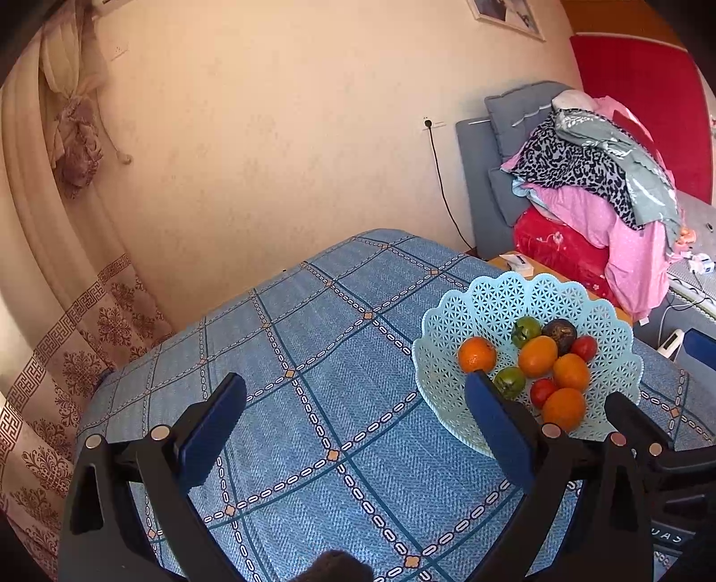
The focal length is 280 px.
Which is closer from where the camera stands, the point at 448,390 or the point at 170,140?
the point at 448,390

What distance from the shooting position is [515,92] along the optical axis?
1.061 metres

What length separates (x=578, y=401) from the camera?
0.479ft

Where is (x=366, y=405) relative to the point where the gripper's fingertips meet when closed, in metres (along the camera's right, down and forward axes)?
(0.012, 0.077, 0.134)

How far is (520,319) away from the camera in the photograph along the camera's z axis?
245 mm

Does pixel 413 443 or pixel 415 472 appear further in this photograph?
pixel 413 443

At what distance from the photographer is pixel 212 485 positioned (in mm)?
216

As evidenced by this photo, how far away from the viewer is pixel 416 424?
232 mm

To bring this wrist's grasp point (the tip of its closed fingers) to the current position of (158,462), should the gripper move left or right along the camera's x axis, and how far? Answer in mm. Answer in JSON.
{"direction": "left", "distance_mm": 52}

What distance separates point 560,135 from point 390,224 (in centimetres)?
106.6

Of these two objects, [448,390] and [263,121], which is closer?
[448,390]

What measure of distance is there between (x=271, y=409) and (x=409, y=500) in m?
0.188

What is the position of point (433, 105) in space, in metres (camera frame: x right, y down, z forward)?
(0.408, -0.989, 1.146)

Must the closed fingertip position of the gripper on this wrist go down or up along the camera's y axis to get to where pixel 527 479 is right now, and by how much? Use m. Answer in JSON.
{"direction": "down", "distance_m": 0.017}

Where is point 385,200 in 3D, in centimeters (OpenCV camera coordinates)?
(14.6, -45.8, 126.6)

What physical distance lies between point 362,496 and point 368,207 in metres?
1.208

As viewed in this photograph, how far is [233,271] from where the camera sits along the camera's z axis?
1.093 metres

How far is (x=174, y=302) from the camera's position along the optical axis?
1.017 meters

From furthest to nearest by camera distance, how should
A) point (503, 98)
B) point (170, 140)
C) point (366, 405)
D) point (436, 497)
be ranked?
point (503, 98), point (170, 140), point (366, 405), point (436, 497)

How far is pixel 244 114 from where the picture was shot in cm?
85.1

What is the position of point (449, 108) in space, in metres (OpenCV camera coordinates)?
(0.510, -1.016, 1.181)

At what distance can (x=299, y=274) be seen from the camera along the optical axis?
54.5cm

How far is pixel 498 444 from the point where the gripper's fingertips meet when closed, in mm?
76

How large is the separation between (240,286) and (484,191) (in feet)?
4.416

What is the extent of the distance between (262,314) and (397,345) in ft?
0.864

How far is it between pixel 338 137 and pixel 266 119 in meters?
0.324

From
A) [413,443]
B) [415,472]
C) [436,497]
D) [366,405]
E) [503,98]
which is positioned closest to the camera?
[436,497]
